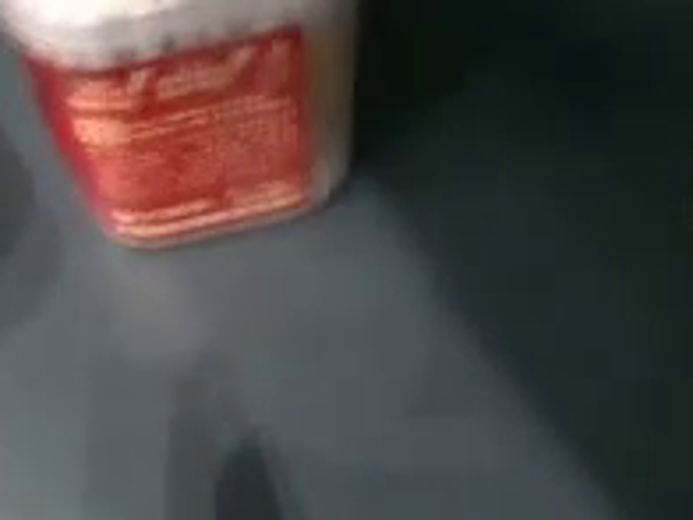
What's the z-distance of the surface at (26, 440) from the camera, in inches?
around 8.2in
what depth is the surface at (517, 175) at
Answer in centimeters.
around 23.1cm
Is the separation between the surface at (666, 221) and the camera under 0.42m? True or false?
true
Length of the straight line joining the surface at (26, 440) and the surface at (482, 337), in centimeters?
around 8.4cm
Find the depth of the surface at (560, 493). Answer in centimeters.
around 20.4cm
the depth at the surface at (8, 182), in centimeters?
around 23.9cm
